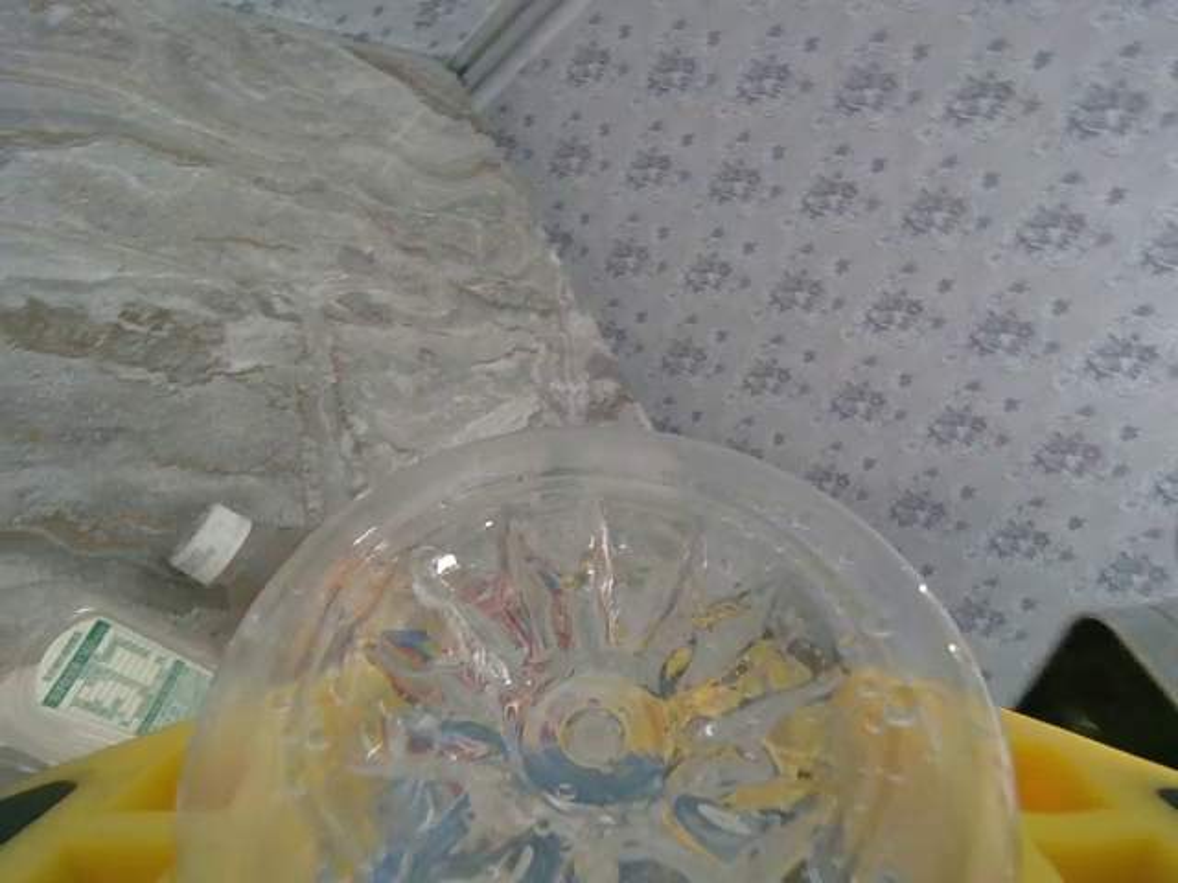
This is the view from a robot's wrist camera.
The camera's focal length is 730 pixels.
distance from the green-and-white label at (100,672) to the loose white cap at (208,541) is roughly three inches
